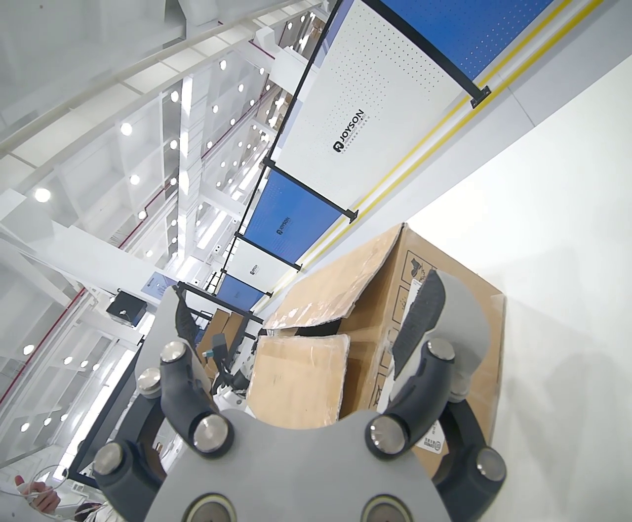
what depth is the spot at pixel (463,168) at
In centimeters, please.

141cm

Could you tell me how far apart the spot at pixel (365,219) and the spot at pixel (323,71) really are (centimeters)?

133cm

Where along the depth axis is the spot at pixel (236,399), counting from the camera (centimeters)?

50cm

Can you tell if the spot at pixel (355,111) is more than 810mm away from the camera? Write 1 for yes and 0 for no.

1

